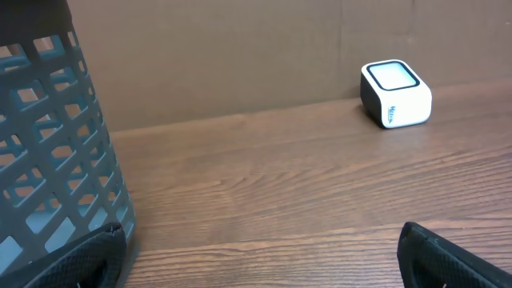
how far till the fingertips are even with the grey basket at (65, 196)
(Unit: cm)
8.1 cm.
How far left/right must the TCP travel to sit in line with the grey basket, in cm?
Left: 14.0 cm.
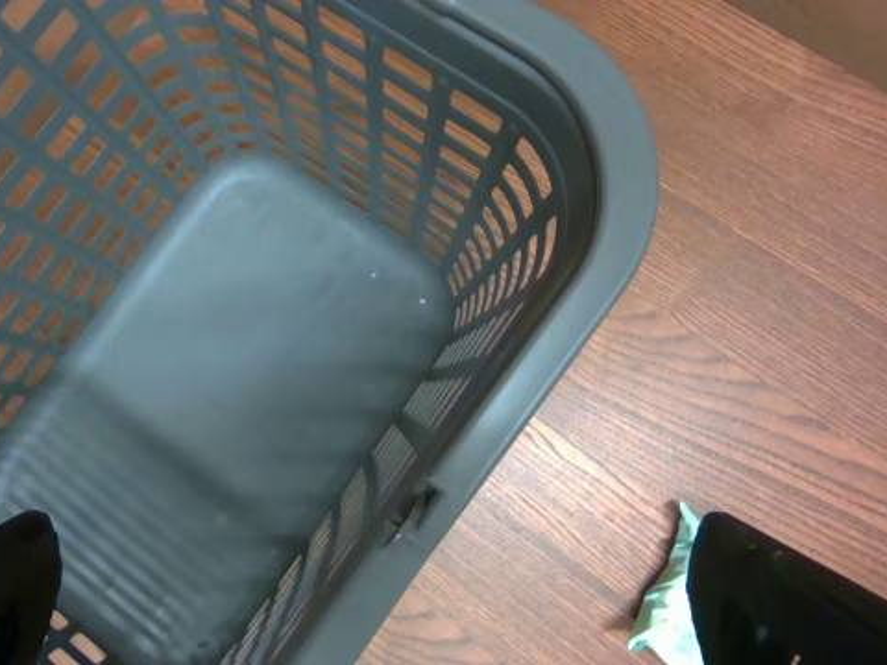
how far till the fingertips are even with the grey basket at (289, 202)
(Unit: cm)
40.1 cm.
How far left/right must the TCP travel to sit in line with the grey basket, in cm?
Left: 5.9 cm.
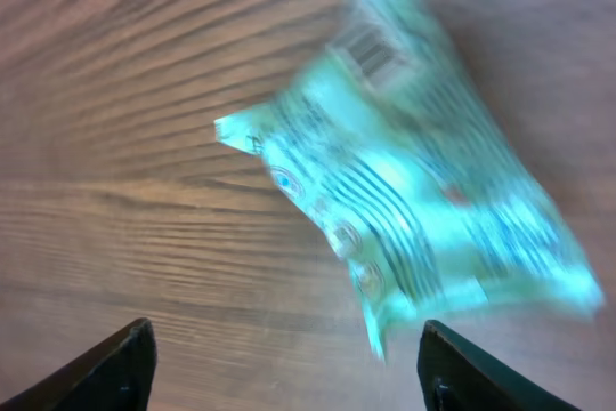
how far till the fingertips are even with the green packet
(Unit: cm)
4.7 cm.
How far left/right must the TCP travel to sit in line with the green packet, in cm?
Right: 5.0 cm.
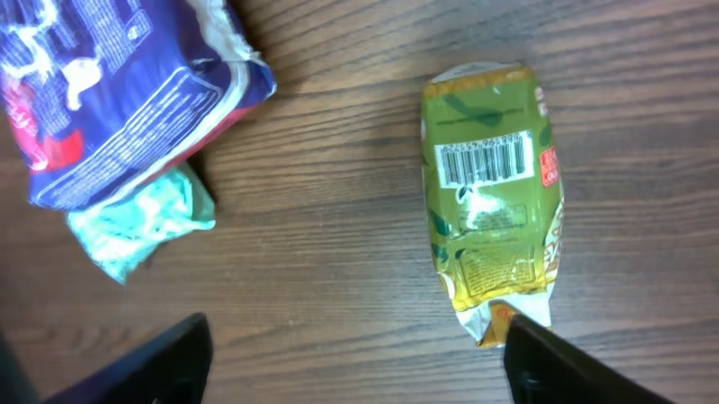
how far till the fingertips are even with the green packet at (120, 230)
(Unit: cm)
13.5 cm.
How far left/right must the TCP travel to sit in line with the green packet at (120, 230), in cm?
Left: 15.6 cm.
